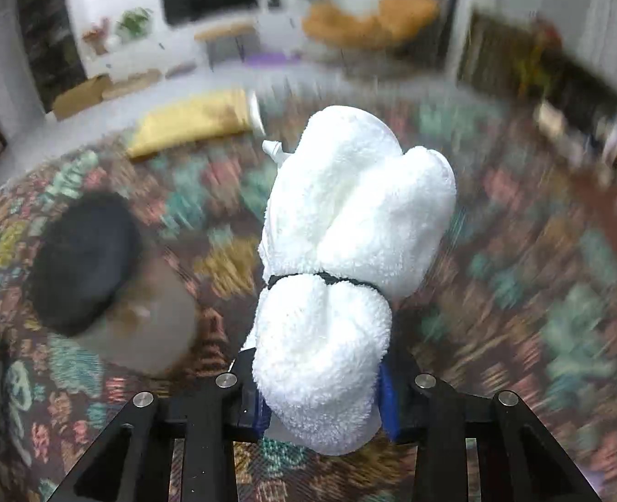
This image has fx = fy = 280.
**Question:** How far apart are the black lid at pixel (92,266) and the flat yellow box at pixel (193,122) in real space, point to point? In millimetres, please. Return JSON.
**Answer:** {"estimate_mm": 309}

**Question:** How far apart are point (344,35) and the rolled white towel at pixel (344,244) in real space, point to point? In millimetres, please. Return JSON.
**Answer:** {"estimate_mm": 1782}

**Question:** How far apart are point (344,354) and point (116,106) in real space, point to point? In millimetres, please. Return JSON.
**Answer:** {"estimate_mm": 2624}

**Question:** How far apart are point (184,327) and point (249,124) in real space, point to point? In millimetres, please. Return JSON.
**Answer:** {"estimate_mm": 273}

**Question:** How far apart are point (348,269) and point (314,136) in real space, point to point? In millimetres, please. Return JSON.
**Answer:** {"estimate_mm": 51}

